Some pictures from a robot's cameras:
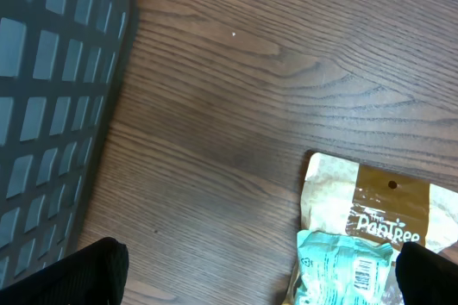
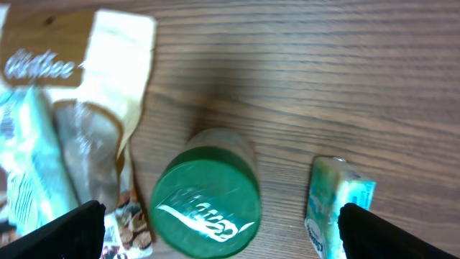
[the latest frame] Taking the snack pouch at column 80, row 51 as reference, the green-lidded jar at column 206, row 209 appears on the right side in the photo.
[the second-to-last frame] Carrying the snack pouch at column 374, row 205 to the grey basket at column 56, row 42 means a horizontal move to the left in the frame.
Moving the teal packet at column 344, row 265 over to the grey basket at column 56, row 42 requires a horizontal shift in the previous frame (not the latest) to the left.
